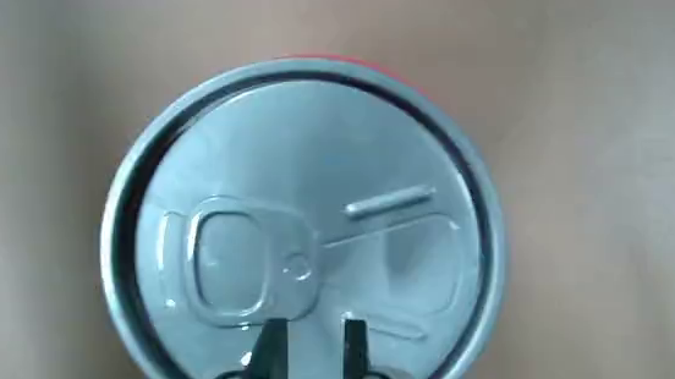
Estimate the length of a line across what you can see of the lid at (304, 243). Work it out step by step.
Real size ≈ 16.3 cm
Endpoints: (128, 154), (486, 336)
Size in pixels = √((486 - 128)² + (336 - 154)²) = 402 px
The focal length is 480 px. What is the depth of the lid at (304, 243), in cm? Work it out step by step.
Depth = focal length × real size / size in pixels = 480 × 16.3 / 402 = 19.5 cm
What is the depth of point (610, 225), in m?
0.398
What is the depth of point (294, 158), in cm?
19.7
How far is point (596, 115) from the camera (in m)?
0.388
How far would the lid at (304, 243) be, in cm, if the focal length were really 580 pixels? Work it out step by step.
Depth = focal length × real size / size in pixels = 580 × 16.3 / 402 = 23.5 cm
